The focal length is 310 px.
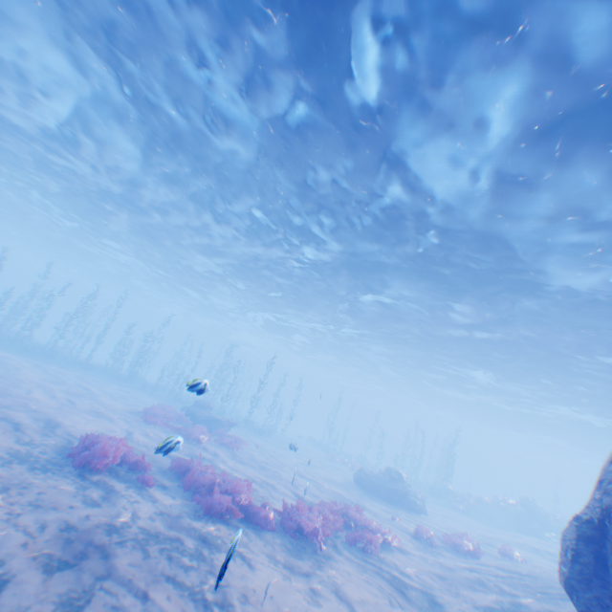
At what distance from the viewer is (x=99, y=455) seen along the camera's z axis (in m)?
8.75

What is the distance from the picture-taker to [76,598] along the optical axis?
4520 millimetres

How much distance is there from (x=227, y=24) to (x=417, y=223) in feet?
32.2

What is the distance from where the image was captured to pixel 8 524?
17.5 ft

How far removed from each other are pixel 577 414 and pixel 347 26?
3936cm

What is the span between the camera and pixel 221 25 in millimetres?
9000

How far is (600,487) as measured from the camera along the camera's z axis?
6.15 meters

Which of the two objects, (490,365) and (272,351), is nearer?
(490,365)

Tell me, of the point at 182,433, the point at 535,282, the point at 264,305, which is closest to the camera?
the point at 535,282

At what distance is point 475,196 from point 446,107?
3717 millimetres

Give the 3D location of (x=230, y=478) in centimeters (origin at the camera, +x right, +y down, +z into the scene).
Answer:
(-253, 582, 1032)

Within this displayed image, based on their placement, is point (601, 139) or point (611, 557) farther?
point (601, 139)

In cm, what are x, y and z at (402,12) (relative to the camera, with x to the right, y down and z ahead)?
(230, -701, 732)

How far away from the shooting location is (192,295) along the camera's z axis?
43.1 metres

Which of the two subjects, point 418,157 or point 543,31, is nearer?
point 543,31

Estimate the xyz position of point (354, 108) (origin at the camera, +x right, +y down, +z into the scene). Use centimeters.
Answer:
(156, -638, 989)

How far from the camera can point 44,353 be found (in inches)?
1062

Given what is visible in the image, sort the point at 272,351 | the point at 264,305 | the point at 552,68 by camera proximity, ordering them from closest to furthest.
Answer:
the point at 552,68 → the point at 264,305 → the point at 272,351

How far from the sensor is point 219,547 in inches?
279

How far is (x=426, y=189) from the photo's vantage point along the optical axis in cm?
1185

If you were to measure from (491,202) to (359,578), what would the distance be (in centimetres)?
1279

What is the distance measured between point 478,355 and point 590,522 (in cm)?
2127

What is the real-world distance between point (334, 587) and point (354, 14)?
1401 centimetres
